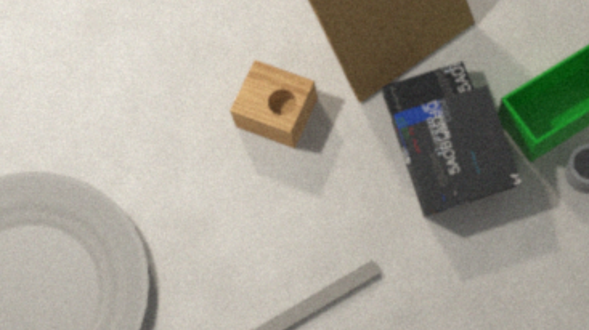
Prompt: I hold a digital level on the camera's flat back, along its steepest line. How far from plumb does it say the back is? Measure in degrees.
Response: 68°.

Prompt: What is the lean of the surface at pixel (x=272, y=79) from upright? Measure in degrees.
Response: 90°.

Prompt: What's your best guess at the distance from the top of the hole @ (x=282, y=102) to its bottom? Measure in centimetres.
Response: 2.0cm.

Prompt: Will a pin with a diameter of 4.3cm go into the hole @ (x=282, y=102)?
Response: No.

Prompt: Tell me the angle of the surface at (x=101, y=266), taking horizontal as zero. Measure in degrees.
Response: 17°.

